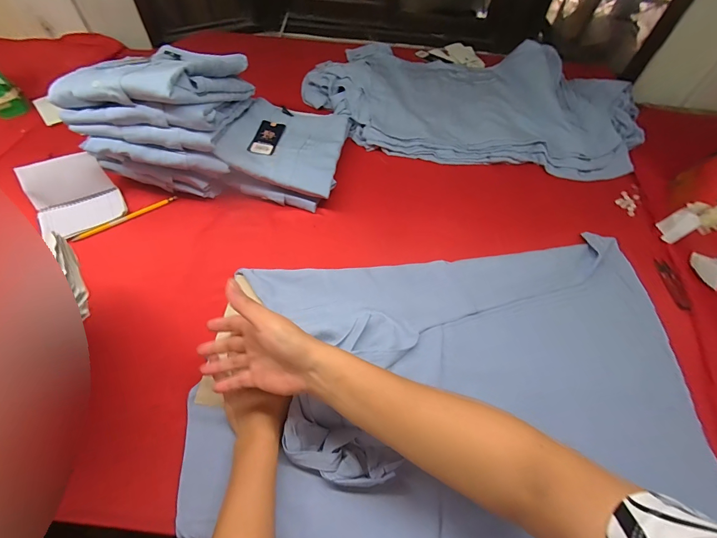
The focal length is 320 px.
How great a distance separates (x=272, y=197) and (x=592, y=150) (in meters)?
0.68

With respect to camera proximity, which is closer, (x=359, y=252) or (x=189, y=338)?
(x=189, y=338)

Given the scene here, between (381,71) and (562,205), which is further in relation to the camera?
(381,71)

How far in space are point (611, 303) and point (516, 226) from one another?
0.20 meters

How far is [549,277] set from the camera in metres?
0.55

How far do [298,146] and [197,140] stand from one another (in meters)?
0.18

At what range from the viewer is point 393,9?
1.29 metres

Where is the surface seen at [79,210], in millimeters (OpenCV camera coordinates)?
(-499, -104, 574)

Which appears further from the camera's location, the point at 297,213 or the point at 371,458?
the point at 297,213

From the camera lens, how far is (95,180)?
602 millimetres

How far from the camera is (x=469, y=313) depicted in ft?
1.70

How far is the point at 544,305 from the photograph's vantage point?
52.9 cm

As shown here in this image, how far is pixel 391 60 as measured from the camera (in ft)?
2.84

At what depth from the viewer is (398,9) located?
1286 millimetres

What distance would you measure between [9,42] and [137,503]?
1.25m

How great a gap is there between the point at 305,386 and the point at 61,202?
0.61 m

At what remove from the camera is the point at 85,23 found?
919 millimetres

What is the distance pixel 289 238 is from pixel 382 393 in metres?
0.37

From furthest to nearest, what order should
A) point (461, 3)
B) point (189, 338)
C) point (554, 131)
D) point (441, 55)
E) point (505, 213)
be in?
point (461, 3) > point (441, 55) > point (554, 131) > point (505, 213) > point (189, 338)

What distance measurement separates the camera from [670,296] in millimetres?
529

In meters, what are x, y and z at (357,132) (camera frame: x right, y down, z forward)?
(-0.003, -0.303, 0.714)

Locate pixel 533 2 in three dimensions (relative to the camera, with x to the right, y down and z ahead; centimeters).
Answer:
(58.3, -88.9, 107.2)

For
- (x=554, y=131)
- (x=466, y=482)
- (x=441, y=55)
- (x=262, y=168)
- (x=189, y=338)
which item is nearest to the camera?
(x=466, y=482)
